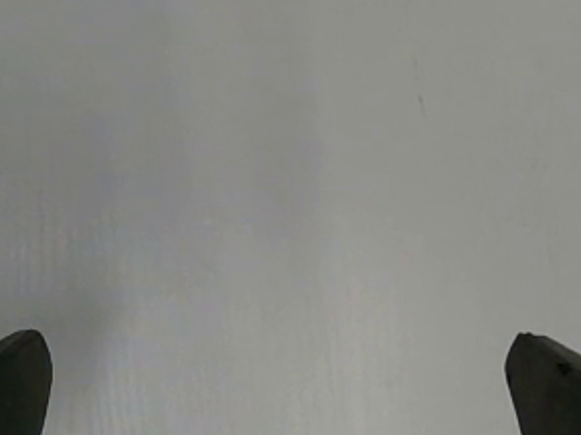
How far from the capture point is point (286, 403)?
0.299 metres

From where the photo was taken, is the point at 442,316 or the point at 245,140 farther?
the point at 442,316

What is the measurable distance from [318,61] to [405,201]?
0.068 m

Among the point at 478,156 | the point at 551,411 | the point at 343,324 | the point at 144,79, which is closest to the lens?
the point at 551,411

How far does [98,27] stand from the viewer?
0.273 metres

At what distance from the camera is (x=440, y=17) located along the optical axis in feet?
1.133

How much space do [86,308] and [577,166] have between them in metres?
0.244

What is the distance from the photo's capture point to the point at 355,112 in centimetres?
32.1

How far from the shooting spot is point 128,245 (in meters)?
0.274

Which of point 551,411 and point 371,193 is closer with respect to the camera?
point 551,411

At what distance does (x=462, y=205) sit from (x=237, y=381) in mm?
128

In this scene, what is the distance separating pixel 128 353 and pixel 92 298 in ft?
0.075

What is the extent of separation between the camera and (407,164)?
333 millimetres

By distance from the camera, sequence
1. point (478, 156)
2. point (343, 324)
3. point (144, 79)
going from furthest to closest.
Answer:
1. point (478, 156)
2. point (343, 324)
3. point (144, 79)

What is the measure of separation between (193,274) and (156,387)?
42 millimetres

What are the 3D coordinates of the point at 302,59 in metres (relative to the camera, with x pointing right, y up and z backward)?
(0.005, 0.062, -0.311)

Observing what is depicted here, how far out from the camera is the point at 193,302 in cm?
28.4

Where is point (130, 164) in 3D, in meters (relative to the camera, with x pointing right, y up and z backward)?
(-0.056, 0.018, -0.276)

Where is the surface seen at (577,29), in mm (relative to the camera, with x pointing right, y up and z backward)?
(140, 92, -386)

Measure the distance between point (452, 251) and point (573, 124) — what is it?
0.321 ft

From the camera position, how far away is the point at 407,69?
0.335 metres

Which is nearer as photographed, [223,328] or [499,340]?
[223,328]

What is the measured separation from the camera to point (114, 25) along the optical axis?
276 millimetres
